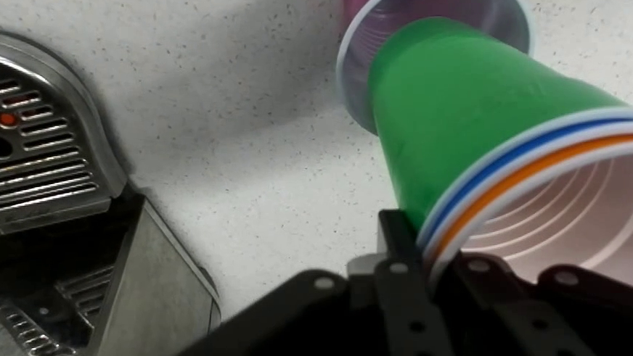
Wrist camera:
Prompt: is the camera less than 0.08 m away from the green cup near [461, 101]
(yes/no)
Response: No

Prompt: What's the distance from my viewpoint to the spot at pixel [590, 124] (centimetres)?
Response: Depth: 12.9 cm.

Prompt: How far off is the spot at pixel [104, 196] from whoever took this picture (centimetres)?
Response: Estimated at 39.2 cm.

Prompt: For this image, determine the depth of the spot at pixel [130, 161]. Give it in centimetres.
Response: Maybe 42.3 cm.

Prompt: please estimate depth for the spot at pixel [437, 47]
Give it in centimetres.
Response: That's 19.9 cm.

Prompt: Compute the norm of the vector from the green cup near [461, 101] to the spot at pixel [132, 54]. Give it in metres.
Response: Looks like 0.268 m.

